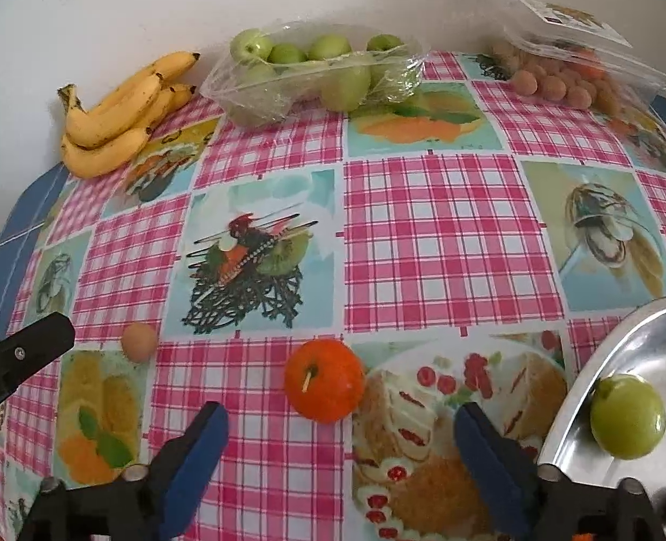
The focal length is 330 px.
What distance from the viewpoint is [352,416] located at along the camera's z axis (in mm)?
150

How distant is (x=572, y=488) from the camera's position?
51 mm

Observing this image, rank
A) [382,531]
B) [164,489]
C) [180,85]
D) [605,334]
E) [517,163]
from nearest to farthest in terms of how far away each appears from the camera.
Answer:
[164,489] → [382,531] → [605,334] → [517,163] → [180,85]

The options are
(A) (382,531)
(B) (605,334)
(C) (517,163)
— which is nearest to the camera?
(A) (382,531)

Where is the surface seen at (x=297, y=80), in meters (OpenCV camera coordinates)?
(-0.028, -0.149, 0.223)

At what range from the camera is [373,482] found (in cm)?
13.2

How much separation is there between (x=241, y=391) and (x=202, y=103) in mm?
350

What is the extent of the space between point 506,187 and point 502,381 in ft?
0.42

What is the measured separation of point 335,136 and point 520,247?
159mm

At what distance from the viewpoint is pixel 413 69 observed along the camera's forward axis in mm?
216

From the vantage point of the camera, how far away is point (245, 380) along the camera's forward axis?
169 millimetres

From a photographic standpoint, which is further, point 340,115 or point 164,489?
point 340,115

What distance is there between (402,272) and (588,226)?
13.6 cm

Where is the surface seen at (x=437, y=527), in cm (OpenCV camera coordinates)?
(5.0, 11.8, 11.4)

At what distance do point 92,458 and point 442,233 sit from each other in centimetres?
28.7

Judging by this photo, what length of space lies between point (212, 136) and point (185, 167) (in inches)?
1.87

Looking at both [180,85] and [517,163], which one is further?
[180,85]

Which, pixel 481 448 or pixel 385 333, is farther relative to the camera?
pixel 385 333

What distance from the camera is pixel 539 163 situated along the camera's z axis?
201mm

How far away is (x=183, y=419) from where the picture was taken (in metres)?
0.17

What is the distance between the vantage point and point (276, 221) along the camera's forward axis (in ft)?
0.72

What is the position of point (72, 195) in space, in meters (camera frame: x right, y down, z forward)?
(-0.355, -0.118, 0.339)

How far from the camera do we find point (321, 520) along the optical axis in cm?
12.6
